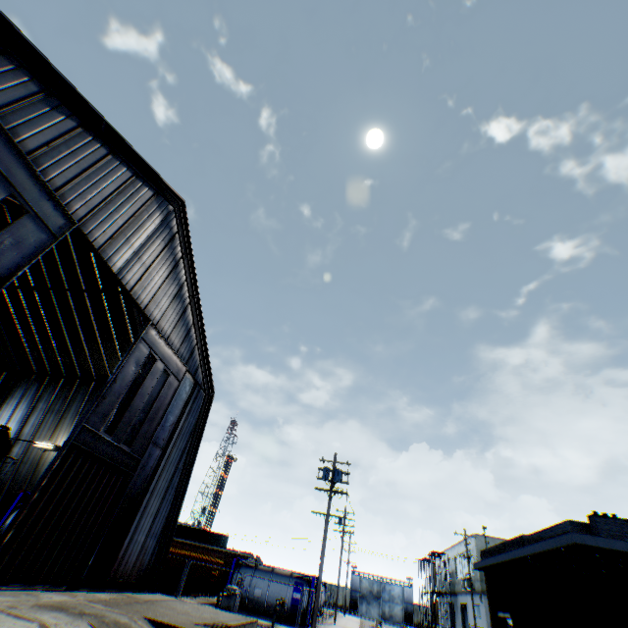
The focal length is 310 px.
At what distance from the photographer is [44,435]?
23.0m

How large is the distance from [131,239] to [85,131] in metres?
4.45

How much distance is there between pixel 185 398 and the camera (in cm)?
1981

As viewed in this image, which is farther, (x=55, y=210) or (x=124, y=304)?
(x=124, y=304)

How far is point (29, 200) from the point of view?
10336 millimetres

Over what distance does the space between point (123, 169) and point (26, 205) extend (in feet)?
16.3

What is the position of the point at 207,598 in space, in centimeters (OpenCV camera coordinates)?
(-892, 2379, 2630)

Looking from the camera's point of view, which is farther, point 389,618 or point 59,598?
point 389,618

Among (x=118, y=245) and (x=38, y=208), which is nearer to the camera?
(x=38, y=208)

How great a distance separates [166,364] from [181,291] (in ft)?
14.2

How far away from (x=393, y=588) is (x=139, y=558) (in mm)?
62925

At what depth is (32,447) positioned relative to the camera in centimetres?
2267

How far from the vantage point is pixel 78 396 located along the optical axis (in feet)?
79.1

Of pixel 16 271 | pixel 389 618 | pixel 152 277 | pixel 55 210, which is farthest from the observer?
pixel 389 618

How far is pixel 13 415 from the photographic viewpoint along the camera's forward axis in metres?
24.2

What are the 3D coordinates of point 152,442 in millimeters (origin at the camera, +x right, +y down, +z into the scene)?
(-8747, 6939, 17016)

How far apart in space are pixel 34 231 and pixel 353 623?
45800 mm

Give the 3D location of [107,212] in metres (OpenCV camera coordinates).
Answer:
(-8.85, -4.35, 13.45)

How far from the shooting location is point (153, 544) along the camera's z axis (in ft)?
57.7

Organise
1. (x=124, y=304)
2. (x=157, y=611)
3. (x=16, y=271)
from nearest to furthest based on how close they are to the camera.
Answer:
(x=16, y=271) → (x=157, y=611) → (x=124, y=304)

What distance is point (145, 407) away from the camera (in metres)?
16.3

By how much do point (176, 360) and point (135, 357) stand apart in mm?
3208

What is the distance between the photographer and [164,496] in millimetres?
18297
